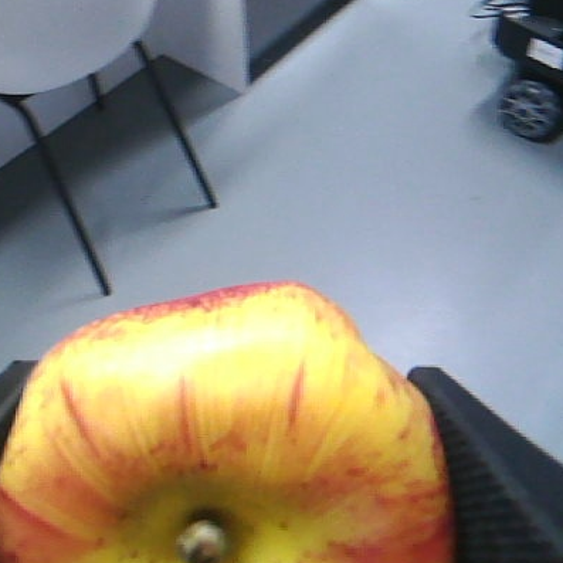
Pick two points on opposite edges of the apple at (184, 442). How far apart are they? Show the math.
Physical size ~ 5.9 cm
Edge pixels: (7, 442), (438, 442)
Size in pixels = 438 - 7 = 431 px
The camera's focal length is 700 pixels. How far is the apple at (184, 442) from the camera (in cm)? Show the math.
Distance = focal length * physical size / size in pixels = 700 * 5.9 / 431 = 9.6 cm
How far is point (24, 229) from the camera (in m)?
1.698
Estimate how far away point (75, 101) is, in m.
1.936
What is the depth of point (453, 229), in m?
1.644
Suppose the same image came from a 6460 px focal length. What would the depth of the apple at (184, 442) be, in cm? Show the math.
Distance = focal length * physical size / size in pixels = 6460 * 5.9 / 431 = 88.4 cm
